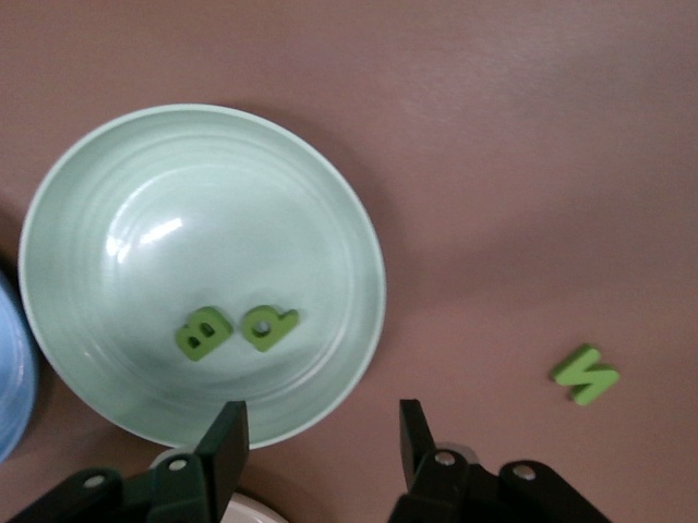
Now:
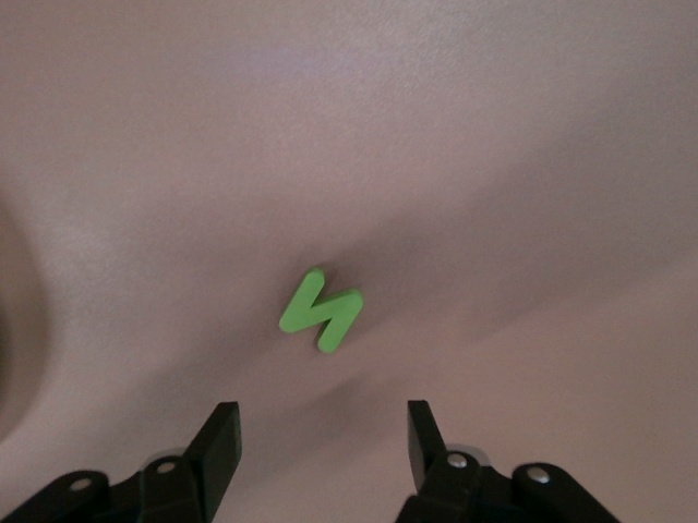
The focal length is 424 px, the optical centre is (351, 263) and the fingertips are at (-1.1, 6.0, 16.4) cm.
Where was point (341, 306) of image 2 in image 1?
[603, 377]
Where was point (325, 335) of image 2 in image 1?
[582, 393]
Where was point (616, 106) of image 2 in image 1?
out of view
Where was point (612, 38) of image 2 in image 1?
out of view
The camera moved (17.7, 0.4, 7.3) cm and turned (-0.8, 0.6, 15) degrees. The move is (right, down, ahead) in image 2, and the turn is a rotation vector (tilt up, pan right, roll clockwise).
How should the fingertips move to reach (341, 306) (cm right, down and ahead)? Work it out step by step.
Same point in image 1: (603, 377)
Lens distortion: small
Without the rotation = (603, 377) rotated by (0.8, -0.6, -15) degrees = (616, 302)
Disparity in x = 616 - 341 = 275 px
Pixels from centre = 616 - 351 = 265 px
Depth = (focal length × move right - pixels from centre × move ahead) / disparity = (424 × 17.7 - 265 × 7.3) / 275 = (7504.8 - 1934.5) / 275 = 5570.3 / 275 = 20.3 cm
Right of the camera = (x - centre x) × depth / focal length = (341 - 351) × 20.3 / 424 = -0.5 cm
Down from the camera = (y - centre y) × depth / focal length = (306 - 263) × 20.3 / 424 = 2.1 cm
From the fingertips = (right, down, depth) - fingertips = (-0.5, 2.1, 20.3) - (-1.1, 6.0, 16.4) = (0.6, -3.9, 3.9) cm
Would the fingertips close on that exact spot? no
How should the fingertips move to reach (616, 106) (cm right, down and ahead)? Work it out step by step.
Same point in image 1: out of view, so can't triangulate
Depth ≈ 19.0 cm
Right of the camera ≈ 12.1 cm
Down from the camera ≈ -7.1 cm
From the fingertips = (right, down, depth) - fingertips = (12.1, -7.1, 19.0) - (-1.1, 6.0, 16.4) = (13.2, -13.1, 2.6) cm
Would the fingertips close on that exact spot? no
